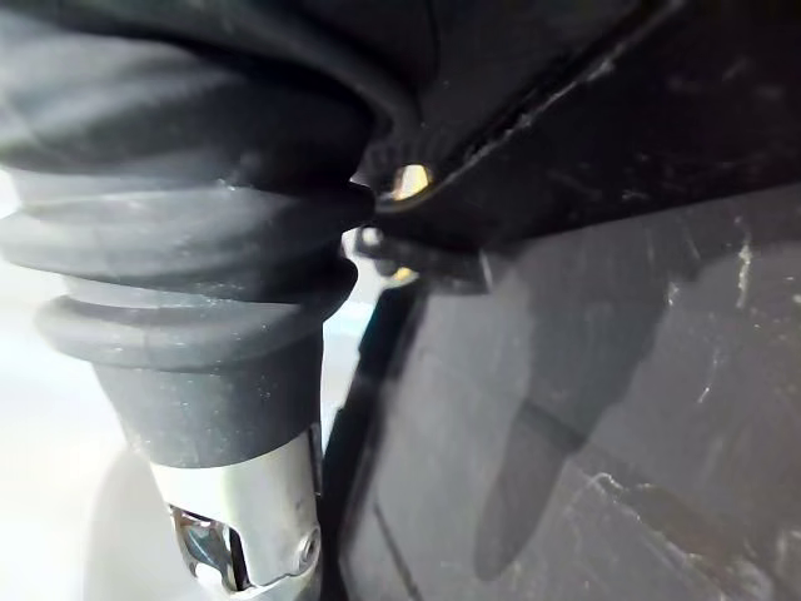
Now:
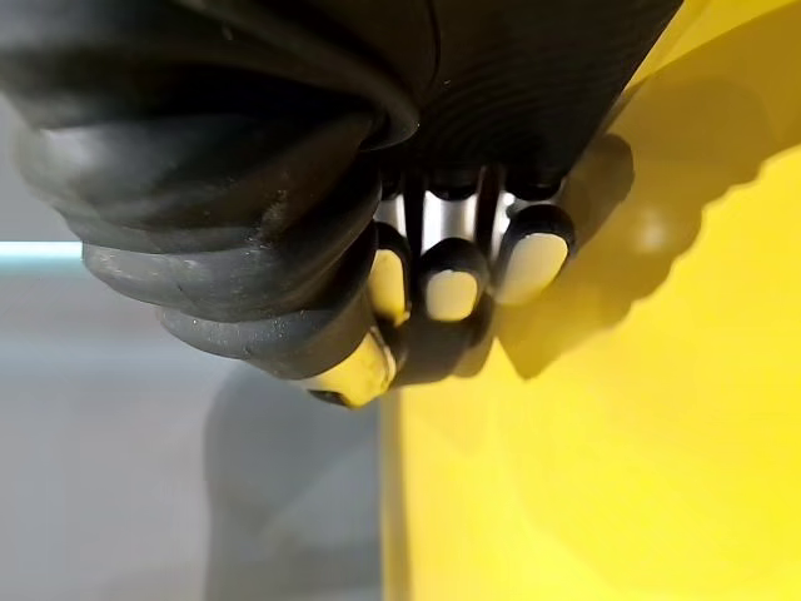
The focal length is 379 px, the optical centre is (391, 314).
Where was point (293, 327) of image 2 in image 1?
on the gripper
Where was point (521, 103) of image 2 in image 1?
on the gripper
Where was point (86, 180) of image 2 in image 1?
moved
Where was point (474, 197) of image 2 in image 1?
moved
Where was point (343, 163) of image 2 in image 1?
on the gripper
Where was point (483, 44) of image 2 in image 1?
on the gripper
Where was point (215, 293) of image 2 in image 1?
on the gripper
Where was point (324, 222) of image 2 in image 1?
on the gripper
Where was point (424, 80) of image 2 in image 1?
on the gripper
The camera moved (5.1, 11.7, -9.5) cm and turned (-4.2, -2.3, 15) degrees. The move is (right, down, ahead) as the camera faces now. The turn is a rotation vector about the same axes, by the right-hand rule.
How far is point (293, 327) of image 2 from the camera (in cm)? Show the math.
Same point in image 1: it moves with the camera, so can't triangulate
Depth ≈ 7.0 cm
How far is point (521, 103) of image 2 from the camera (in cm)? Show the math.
Same point in image 1: it moves with the camera, so can't triangulate
Depth ≈ 7.7 cm
